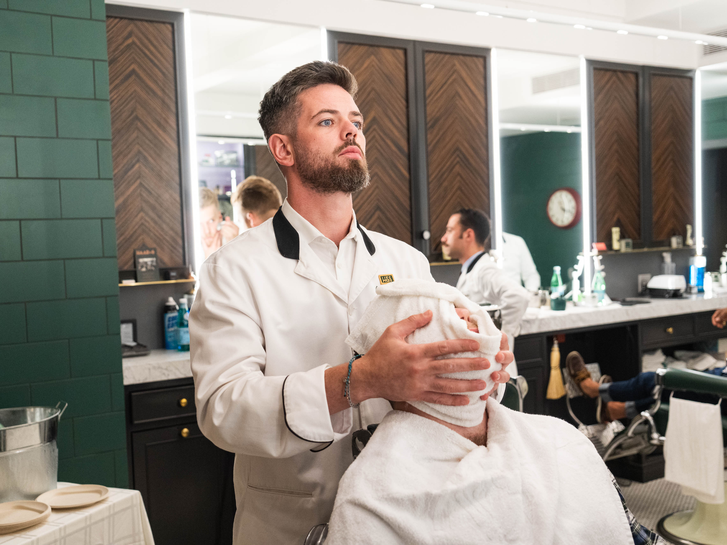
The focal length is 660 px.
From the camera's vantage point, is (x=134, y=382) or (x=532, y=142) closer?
(x=134, y=382)

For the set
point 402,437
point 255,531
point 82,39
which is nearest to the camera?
point 402,437

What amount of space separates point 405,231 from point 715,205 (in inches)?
129

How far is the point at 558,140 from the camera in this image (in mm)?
4640

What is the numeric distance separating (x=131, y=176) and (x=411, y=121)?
1.66 metres

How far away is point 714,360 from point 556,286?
45.7 inches

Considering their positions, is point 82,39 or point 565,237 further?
point 565,237

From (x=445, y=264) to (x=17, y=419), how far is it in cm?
261

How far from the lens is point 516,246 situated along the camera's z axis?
14.8ft

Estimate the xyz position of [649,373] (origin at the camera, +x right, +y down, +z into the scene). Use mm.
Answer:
(1511, 537, 3533)

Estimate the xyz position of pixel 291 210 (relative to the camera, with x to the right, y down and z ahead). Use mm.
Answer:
(-165, -140, 1506)

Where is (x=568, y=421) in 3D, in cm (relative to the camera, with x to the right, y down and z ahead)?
(139, 101, 452)

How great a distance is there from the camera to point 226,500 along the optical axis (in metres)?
2.96

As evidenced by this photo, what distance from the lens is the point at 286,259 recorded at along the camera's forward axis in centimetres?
143

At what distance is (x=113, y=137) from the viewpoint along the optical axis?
3.10m

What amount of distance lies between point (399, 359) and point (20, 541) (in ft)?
3.76

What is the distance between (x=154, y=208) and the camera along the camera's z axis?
3234 millimetres

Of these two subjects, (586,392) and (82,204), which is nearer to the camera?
(82,204)

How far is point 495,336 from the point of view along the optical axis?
3.81 ft

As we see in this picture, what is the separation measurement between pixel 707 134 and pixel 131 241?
4868 mm

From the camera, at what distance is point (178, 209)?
10.9 ft

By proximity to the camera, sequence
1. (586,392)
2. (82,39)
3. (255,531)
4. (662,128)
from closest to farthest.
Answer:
(255,531), (82,39), (586,392), (662,128)

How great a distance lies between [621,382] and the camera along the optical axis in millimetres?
3599
